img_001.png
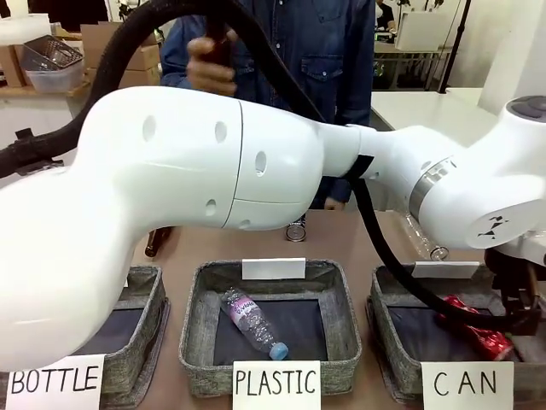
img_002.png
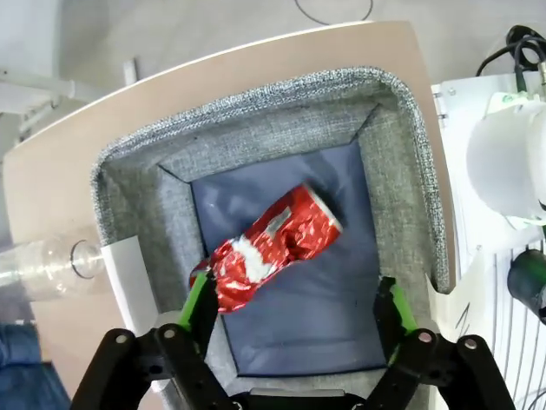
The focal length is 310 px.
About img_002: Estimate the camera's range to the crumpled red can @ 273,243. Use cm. 23.5
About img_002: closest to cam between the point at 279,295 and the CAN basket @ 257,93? CAN basket @ 257,93
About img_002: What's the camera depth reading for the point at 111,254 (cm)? 20.7
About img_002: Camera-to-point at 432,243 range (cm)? 15.7
